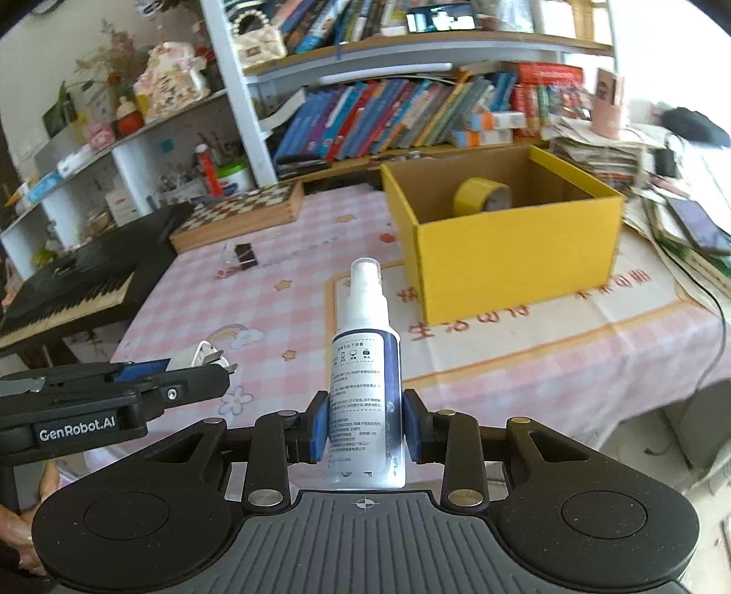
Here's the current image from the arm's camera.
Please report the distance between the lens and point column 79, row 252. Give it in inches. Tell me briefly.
That's 29.9 inches.
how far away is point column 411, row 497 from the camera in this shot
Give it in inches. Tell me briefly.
About 2.1 inches from the camera.
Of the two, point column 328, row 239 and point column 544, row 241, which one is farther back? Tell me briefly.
I think point column 328, row 239.
